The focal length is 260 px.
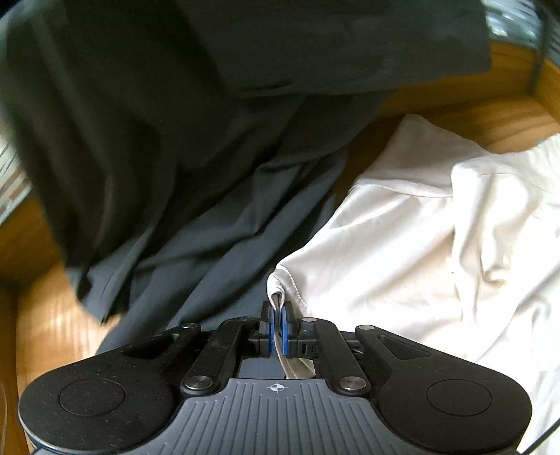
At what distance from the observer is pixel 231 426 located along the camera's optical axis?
0.144 feet

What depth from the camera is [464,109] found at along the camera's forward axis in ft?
0.953

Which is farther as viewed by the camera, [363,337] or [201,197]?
[201,197]

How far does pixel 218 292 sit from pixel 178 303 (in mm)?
36

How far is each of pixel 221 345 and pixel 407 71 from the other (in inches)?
9.09

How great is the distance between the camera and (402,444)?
3.6 centimetres

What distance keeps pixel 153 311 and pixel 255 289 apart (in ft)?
0.273

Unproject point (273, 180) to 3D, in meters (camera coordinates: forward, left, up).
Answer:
(0.221, 0.007, 0.050)

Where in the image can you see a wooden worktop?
[42, 336]

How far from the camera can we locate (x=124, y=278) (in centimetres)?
20.2

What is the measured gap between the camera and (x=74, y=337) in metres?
0.214

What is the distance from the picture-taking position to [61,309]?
0.776ft

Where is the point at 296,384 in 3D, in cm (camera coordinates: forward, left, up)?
(5.9, -0.4, -3.7)

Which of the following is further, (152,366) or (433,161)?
(433,161)

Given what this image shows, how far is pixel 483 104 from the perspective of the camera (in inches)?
11.52

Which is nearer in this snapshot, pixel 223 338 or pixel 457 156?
pixel 223 338

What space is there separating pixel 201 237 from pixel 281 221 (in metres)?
0.065

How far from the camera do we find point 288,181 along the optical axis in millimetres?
222
